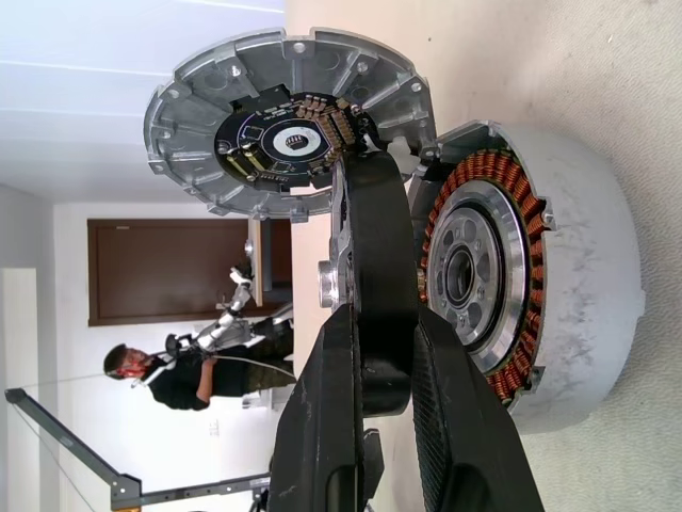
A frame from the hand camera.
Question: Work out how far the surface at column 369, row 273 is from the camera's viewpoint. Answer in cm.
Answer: 8.9 cm

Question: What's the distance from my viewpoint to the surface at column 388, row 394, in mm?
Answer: 93 mm

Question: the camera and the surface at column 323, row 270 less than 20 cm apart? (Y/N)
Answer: Y

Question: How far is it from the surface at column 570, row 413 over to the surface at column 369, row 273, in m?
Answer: 0.070 m

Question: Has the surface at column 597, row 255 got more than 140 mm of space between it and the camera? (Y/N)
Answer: N

